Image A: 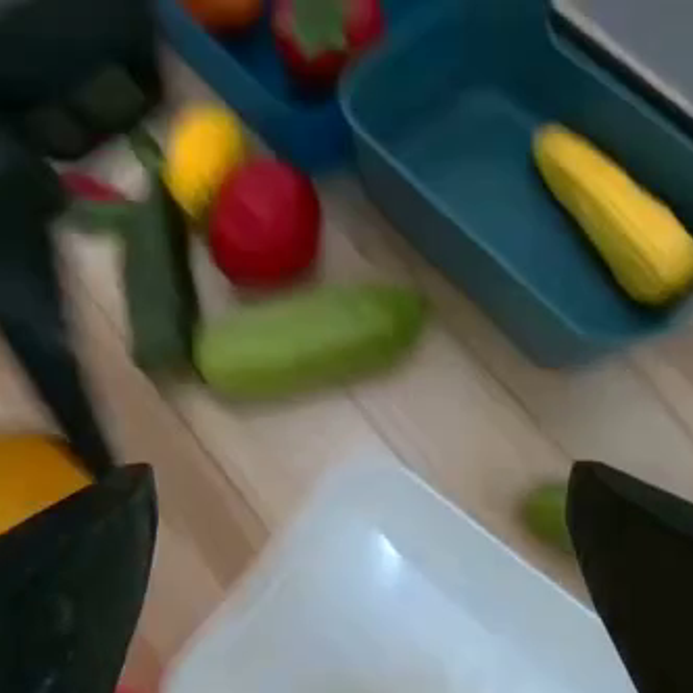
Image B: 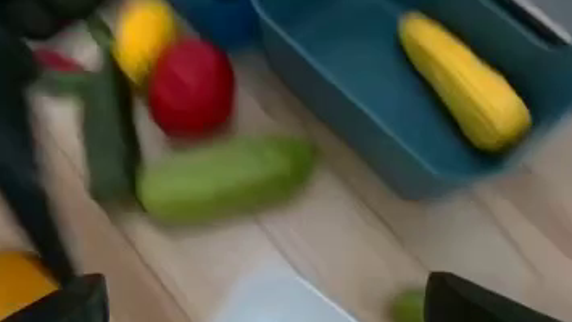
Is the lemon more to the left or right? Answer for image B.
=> Left.
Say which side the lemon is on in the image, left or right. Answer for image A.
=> Left.
